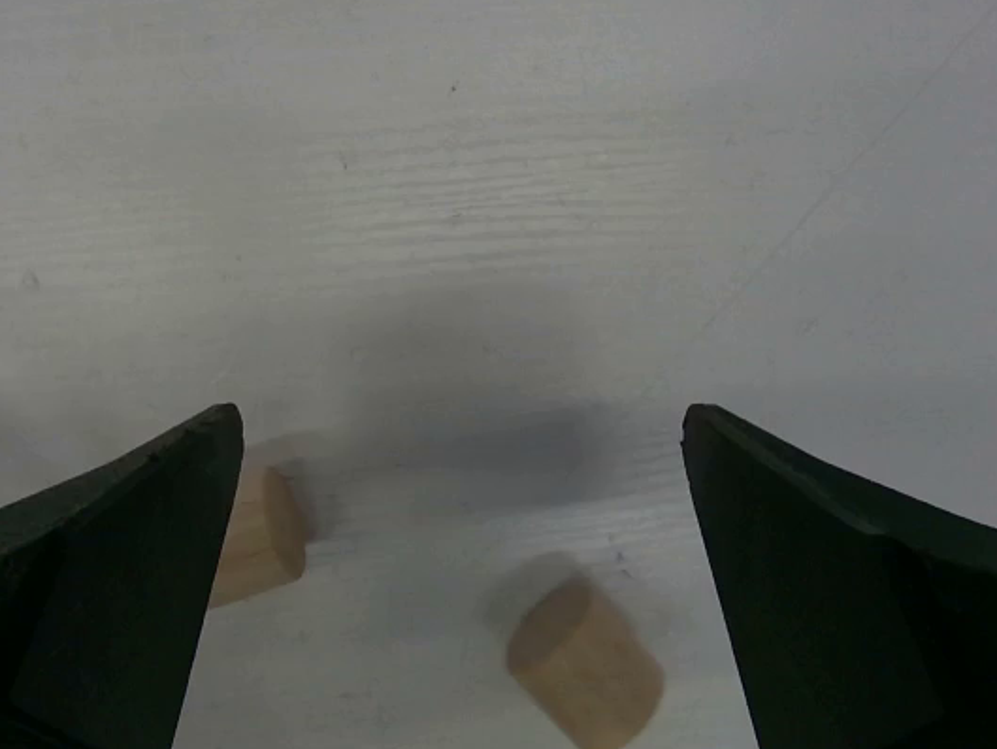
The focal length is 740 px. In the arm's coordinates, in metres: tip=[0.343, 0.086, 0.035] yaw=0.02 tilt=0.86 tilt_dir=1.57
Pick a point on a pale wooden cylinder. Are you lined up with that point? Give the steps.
Pale wooden cylinder: pixel (575, 653)
Spot straight below the gripper: (466, 381)
Error right in the image ≈ 0.029 m
Error up in the image ≈ -0.072 m
Image right, in the arm's axes = (cos(yaw), sin(yaw)) = (cos(0.02), sin(0.02)) = (1.000, 0.020)
Image up, in the arm's axes = (-sin(yaw), cos(yaw)) = (-0.020, 1.000)
Move = error right × image right + error up × image up = 0.029 × (1.000, 0.020) + (-0.072) × (-0.020, 1.000) = (0.030, -0.071) m
Target = tip + move = (0.343, 0.086) + (0.030, -0.071) = (0.373, 0.015) m
Length of the move = √(0.030² + (-0.071)²) = 0.077 m
Lined up (within 0.02 m)? 0.077 ≥ 0.02, so no
